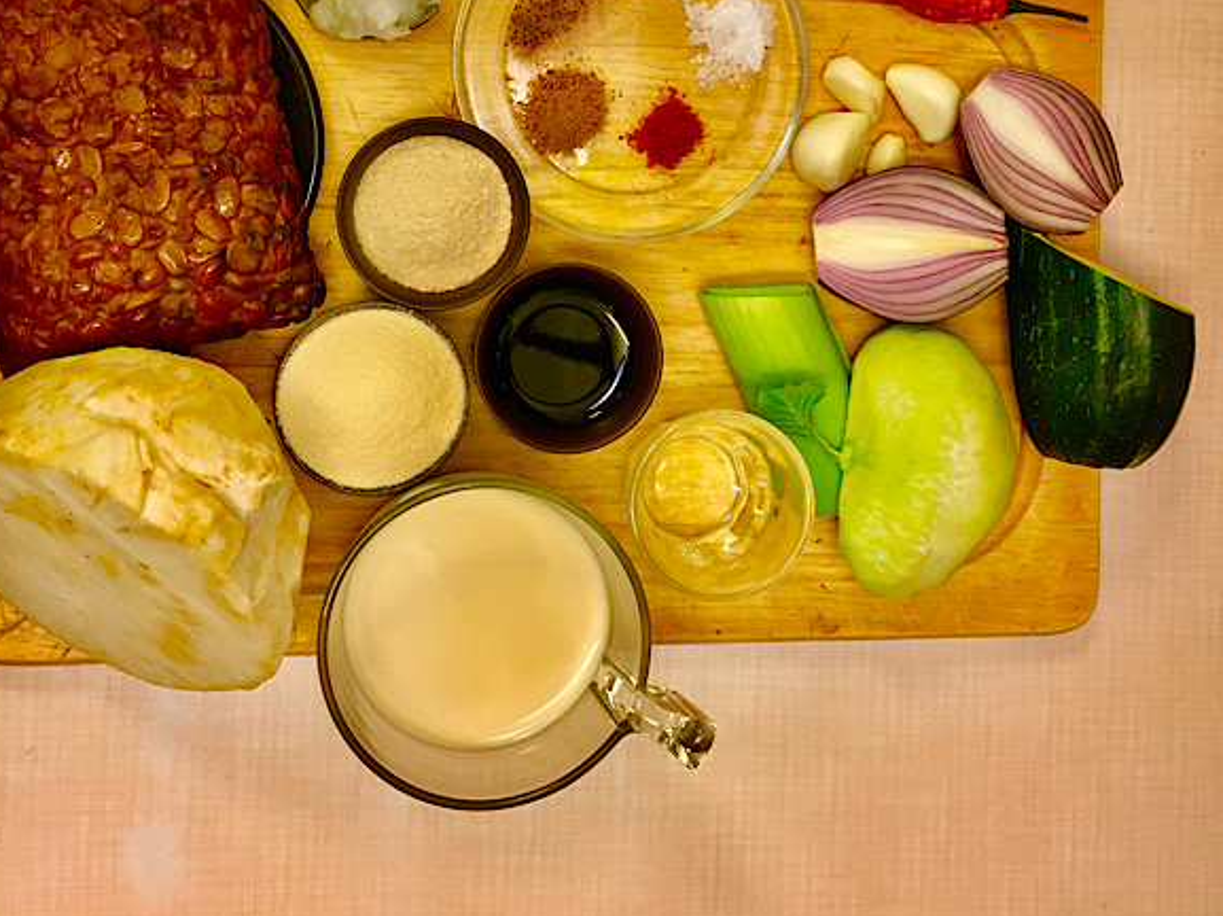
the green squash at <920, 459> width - 6.0 cm
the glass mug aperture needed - 10.8 cm
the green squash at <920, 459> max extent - 9.6 cm
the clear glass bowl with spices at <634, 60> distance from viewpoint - 64.9 cm
